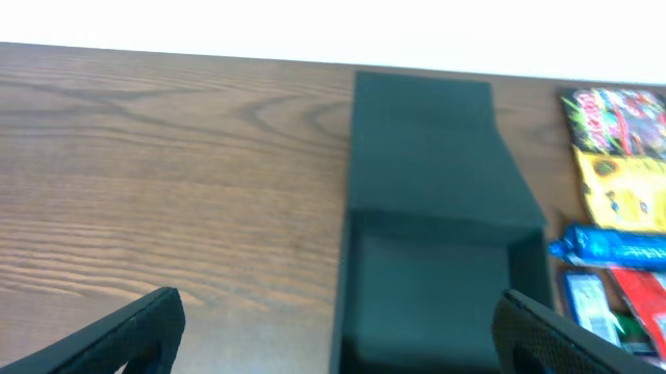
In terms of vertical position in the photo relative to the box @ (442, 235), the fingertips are further down.
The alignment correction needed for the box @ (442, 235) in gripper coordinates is 4.8 inches to the right and 5.6 inches down.
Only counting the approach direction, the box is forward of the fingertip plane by 9.7 inches.
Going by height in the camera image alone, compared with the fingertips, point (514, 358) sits lower.
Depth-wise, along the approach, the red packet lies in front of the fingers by 8.0 inches.
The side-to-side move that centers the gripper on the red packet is 12.7 inches to the right.
